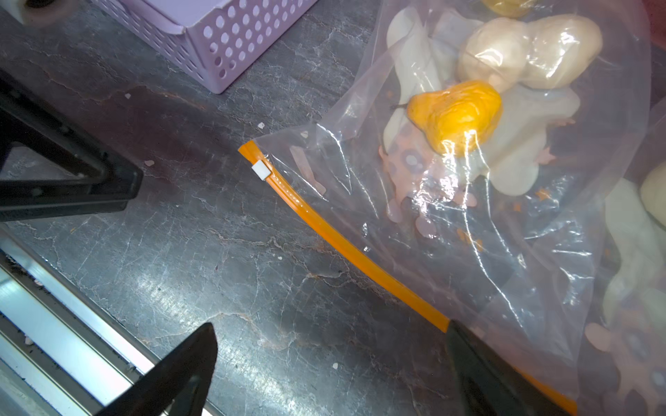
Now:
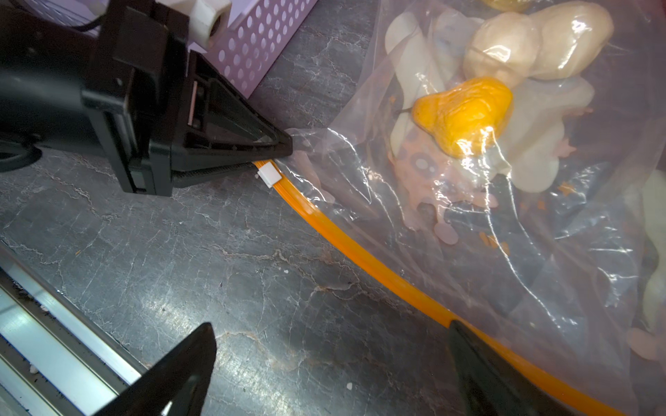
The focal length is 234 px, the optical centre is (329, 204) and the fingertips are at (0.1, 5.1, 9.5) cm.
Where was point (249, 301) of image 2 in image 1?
[243, 284]
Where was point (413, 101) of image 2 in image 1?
[409, 97]
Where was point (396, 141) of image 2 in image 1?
[389, 136]
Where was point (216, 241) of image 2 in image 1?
[213, 225]
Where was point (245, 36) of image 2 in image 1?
[236, 16]
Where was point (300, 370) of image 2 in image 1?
[290, 350]
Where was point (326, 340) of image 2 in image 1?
[315, 324]
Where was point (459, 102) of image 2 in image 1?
[451, 104]
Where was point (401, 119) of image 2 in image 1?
[396, 114]
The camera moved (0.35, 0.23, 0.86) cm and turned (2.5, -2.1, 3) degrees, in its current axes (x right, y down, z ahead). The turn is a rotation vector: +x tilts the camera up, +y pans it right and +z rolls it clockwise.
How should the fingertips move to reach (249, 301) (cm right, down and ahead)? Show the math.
Same point in image 1: (243, 284)
Lens distortion: small
Corrected for the turn = (243, 284) rotated by (-2.5, 2.1, -3) degrees = (256, 299)
Shift in x = 256 - 249 = 7 px, too small to triangulate
Estimated depth ≈ 20.6 cm
Right of the camera ≈ -7.0 cm
Down from the camera ≈ 7.9 cm
From the fingertips = (right, down, depth) - fingertips = (-7.0, 7.9, 20.6) - (0.1, 5.1, 9.5) = (-7.1, 2.8, 11.1) cm
Between the fingers? no
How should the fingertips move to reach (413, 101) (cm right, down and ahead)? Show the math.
Same point in image 1: (409, 97)
Lens distortion: small
Corrected for the turn = (409, 97) rotated by (-2.5, 2.1, -3) degrees = (412, 104)
Shift in y = 104 - 101 = 3 px, too small to triangulate
Estimated depth ≈ 26.4 cm
Right of the camera ≈ 9.5 cm
Down from the camera ≈ -10.8 cm
From the fingertips = (right, down, depth) - fingertips = (9.5, -10.8, 26.4) - (0.1, 5.1, 9.5) = (9.4, -15.9, 16.9) cm
Between the fingers? no
